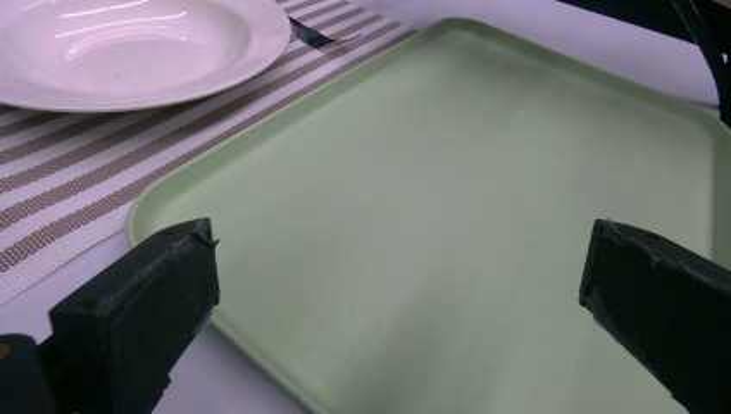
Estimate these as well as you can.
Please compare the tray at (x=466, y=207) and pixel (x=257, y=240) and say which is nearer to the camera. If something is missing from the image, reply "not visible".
Pixel (x=257, y=240).
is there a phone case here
No.
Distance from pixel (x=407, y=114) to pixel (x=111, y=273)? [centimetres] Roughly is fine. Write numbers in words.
Twenty-four centimetres.
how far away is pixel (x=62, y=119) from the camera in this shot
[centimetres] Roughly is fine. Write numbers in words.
Twenty-three centimetres.
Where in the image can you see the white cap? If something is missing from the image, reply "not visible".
not visible
